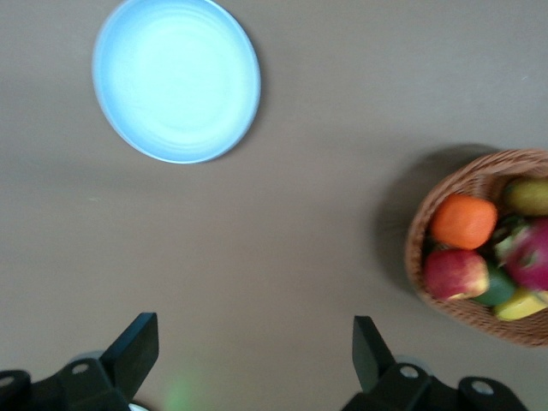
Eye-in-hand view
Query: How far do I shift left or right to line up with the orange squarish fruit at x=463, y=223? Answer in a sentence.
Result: I need to move sideways to line up with the orange squarish fruit at x=463, y=223, and the move is 23.8 centimetres right.
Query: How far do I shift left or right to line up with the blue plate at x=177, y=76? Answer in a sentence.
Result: I need to move sideways to line up with the blue plate at x=177, y=76, and the move is 11.5 centimetres left.
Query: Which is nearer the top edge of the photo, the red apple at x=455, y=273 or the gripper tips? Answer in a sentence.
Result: The red apple at x=455, y=273 is closer to the top edge than the gripper tips.
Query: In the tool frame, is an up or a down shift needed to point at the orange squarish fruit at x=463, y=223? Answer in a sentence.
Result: For pointing at the orange squarish fruit at x=463, y=223, the required vertical shift in the gripper's frame is up.
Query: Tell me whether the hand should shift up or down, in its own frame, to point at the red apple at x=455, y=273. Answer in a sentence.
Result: In gripper coordinates, pointing straight at the red apple at x=455, y=273 requires the gripper to move down.
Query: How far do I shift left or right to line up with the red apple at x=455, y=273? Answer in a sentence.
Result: I need to move sideways to line up with the red apple at x=455, y=273, and the move is 22.8 centimetres right.
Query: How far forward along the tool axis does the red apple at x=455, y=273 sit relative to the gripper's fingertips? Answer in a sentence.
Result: Measured along the approach axis, the fingertips are short of the red apple at x=455, y=273 by 23.5 centimetres.
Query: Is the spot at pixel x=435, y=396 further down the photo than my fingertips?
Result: Yes.
